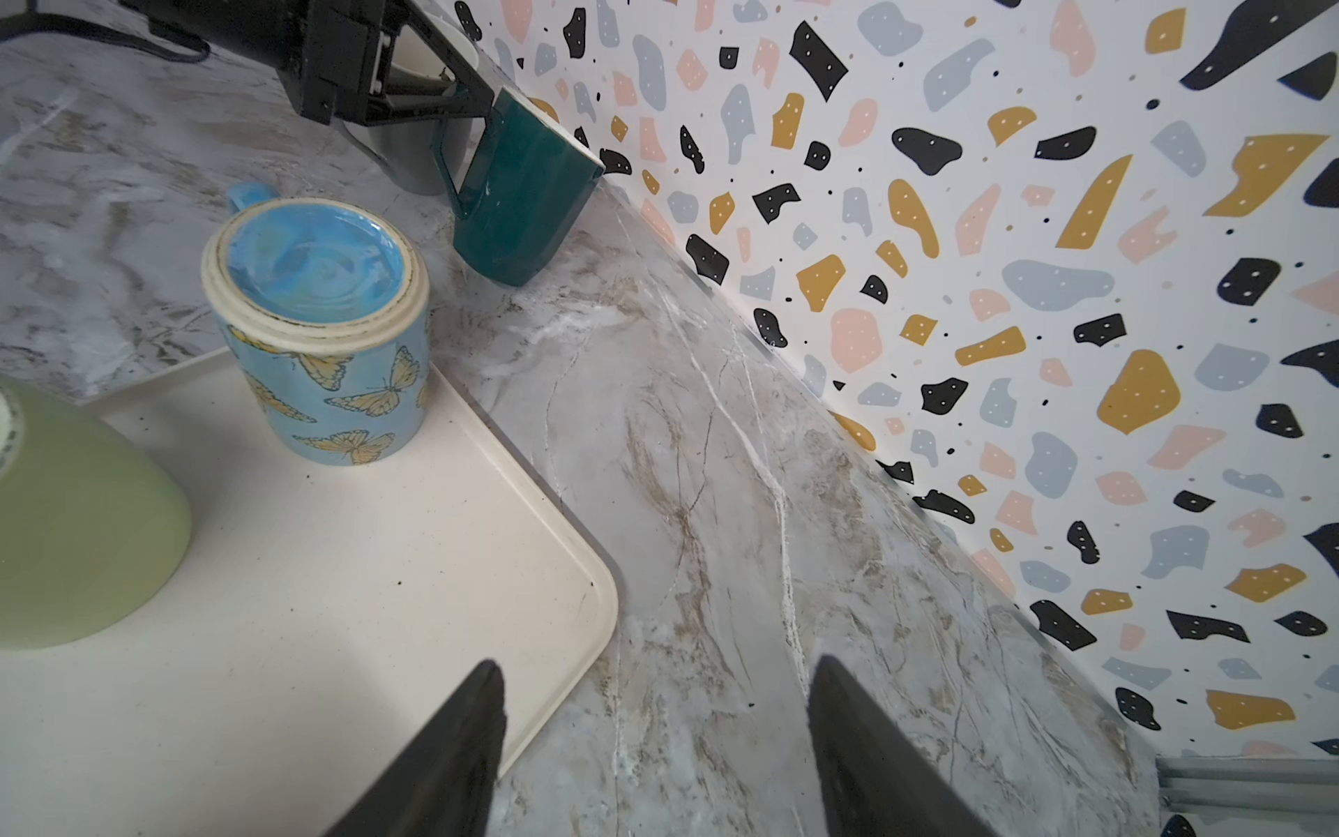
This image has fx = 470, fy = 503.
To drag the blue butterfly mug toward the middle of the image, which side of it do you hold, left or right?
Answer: right
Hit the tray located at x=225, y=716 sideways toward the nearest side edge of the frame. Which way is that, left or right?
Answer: left
